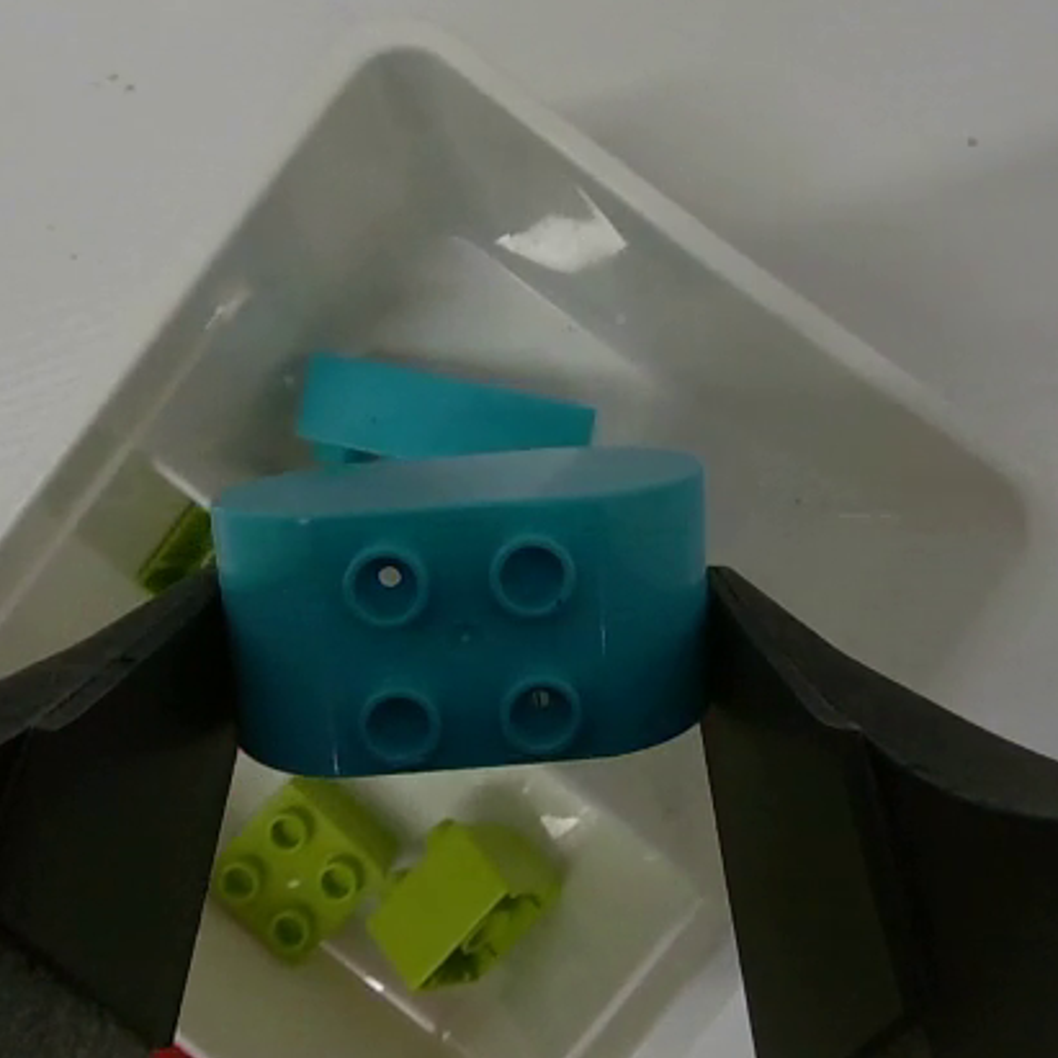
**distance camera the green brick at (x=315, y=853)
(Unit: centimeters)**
23.1 cm

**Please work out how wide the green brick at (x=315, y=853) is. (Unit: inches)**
1.4 in

